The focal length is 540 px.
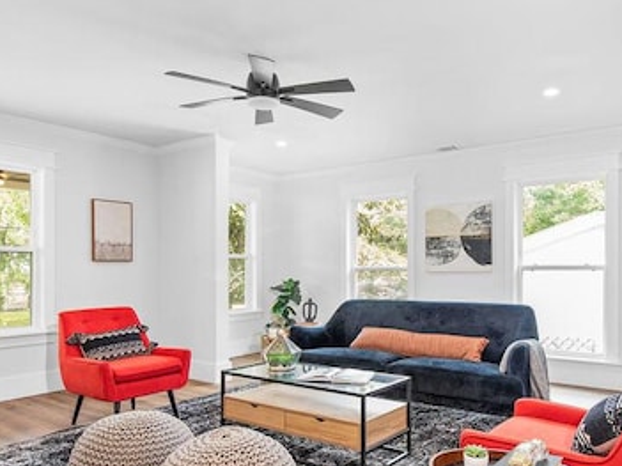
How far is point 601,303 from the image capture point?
5.25 m

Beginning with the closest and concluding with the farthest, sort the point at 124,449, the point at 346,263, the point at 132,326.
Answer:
the point at 124,449
the point at 132,326
the point at 346,263

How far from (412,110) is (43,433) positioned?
3925 mm

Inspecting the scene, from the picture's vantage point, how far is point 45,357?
5.37m

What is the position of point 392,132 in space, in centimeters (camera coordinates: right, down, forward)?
(85, -102, 556)

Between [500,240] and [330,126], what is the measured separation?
7.49 ft

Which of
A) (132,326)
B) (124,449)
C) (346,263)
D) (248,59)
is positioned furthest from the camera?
(346,263)

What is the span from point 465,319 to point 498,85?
2110 millimetres

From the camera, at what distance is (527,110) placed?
477cm

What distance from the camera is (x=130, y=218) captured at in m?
6.15

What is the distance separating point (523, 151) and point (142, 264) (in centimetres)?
442

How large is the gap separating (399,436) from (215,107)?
125 inches

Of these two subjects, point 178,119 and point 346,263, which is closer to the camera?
point 178,119

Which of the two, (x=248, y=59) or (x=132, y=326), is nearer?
(x=248, y=59)

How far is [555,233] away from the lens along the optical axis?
18.4 ft

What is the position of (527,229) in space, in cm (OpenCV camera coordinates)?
(240, -3, 581)

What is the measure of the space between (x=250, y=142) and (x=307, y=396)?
336 cm

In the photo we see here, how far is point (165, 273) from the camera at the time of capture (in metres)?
6.31

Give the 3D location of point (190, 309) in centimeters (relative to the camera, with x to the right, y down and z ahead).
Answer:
(-131, 85, 599)

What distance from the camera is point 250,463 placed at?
225 cm

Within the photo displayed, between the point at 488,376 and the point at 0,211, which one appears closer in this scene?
the point at 488,376

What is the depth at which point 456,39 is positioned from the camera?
11.1 feet

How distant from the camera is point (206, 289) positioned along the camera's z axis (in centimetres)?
584
